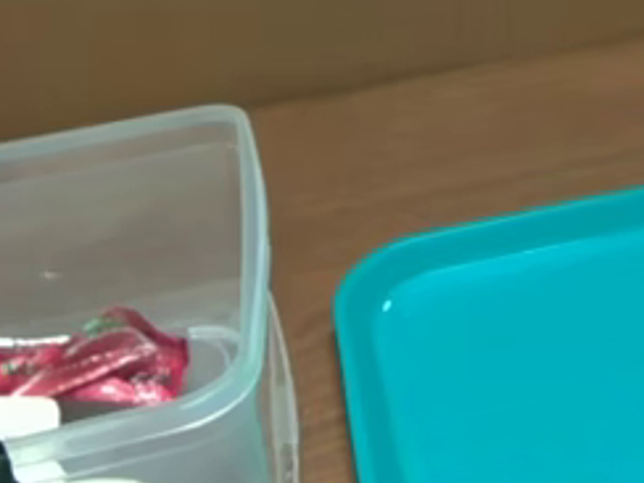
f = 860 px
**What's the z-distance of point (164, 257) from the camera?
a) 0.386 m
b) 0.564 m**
a) 0.386 m

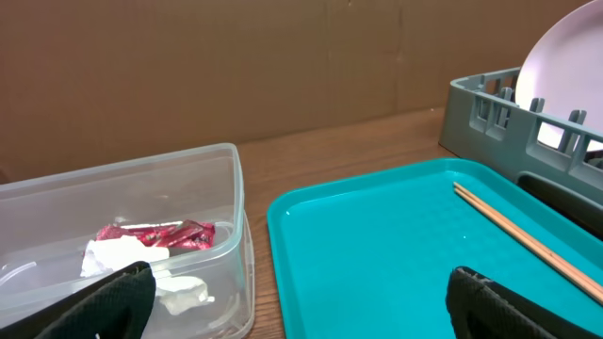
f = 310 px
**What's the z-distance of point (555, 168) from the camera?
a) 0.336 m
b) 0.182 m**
a) 0.336 m

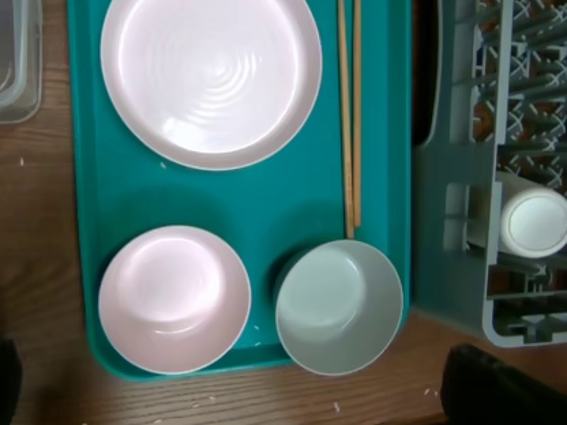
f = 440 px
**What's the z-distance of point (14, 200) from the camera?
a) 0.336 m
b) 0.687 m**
a) 0.336 m

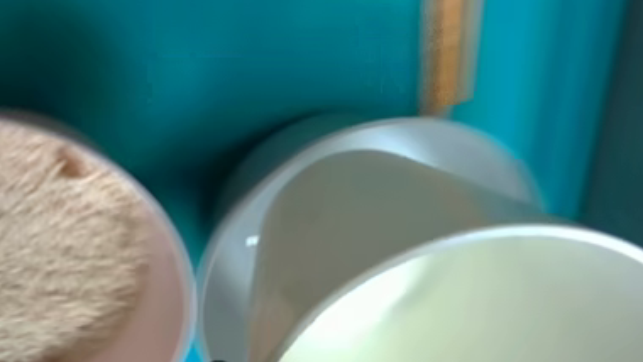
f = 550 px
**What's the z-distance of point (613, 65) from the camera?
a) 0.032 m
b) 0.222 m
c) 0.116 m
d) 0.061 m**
b) 0.222 m

